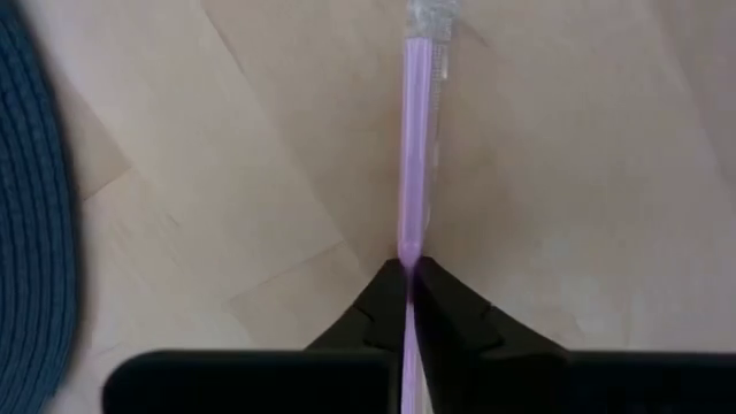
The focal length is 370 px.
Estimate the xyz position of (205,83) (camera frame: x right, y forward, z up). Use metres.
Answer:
(-0.041, 0.093, 0.032)

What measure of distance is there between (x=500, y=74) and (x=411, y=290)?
0.181ft

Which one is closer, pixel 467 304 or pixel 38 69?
pixel 467 304

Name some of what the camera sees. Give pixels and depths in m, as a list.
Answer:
- pink utensil [411, 150]: 0.091 m

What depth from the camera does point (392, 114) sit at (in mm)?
89

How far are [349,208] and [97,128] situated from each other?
7.3 cm

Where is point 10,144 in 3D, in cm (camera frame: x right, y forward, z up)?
(-10.1, 10.4, 1.8)

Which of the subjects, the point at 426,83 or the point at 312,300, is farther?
the point at 312,300

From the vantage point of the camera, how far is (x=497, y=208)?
0.093 m

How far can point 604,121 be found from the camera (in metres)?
0.083

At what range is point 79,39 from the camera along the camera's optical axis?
94 millimetres

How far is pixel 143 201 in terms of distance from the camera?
10.6 cm

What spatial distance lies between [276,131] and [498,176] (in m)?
0.056

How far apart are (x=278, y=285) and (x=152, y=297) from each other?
4.3 cm

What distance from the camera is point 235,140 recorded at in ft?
0.317

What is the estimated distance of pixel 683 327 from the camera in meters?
0.095

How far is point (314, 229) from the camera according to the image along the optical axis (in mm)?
101
